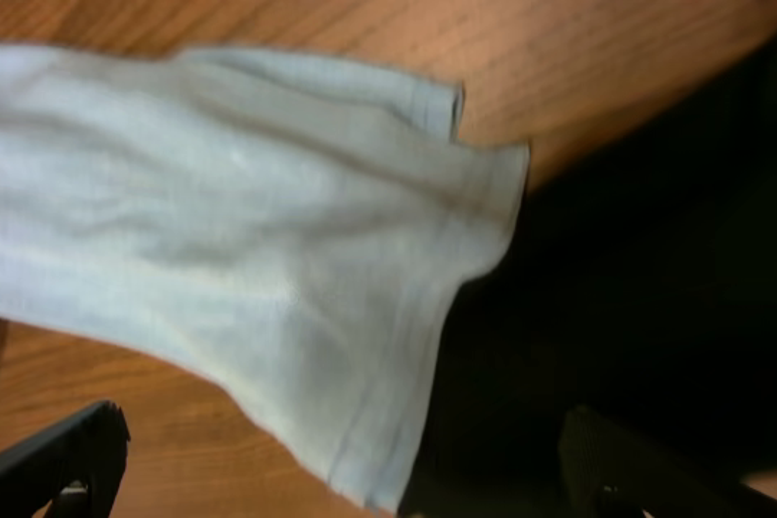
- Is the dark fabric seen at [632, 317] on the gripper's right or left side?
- Pretty sure it's right.
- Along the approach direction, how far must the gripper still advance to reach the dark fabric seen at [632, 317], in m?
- I'd say 0.051 m.
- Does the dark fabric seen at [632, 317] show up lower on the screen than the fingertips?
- No.
